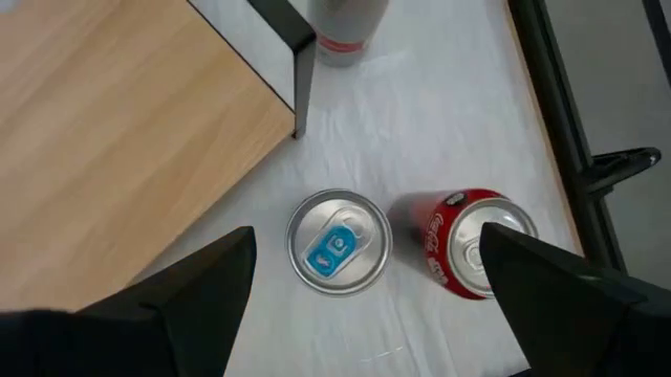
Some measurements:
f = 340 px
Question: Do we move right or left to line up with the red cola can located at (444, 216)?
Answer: Right.

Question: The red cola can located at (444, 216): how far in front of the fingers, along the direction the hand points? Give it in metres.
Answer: About 0.078 m.

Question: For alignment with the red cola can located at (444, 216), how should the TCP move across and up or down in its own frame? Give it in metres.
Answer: 0.051 m right, 0.026 m down.

